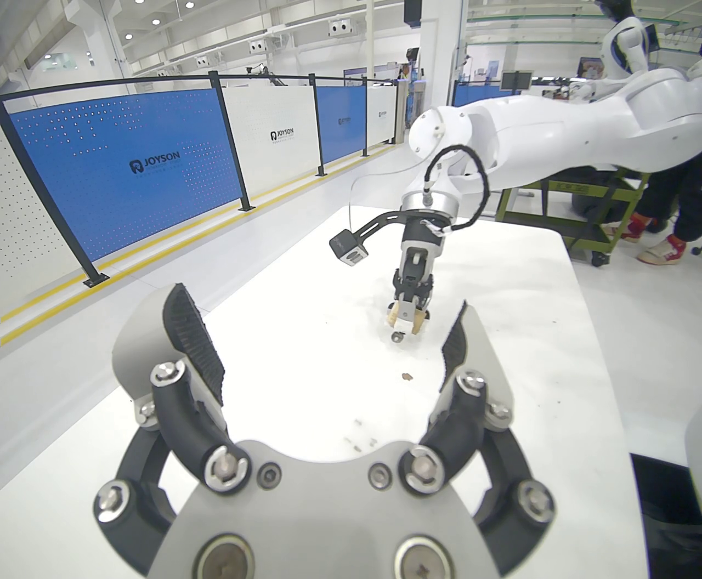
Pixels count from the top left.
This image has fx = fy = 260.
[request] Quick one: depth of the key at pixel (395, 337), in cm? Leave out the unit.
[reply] 36.8
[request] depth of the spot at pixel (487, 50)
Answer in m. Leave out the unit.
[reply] 4.154
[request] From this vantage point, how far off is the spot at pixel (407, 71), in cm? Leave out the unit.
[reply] 443.2
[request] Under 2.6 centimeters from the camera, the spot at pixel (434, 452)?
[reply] nope
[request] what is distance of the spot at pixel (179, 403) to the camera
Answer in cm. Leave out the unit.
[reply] 6.8
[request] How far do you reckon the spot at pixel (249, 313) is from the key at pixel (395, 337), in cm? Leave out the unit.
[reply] 25.2
